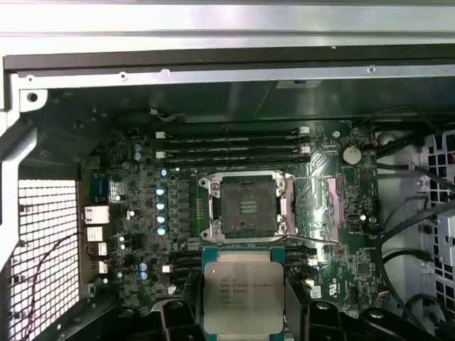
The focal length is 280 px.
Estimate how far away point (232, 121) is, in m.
0.304
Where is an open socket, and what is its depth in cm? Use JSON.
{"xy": [246, 206], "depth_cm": 30.0}
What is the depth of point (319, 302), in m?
0.112
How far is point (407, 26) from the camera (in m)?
0.330
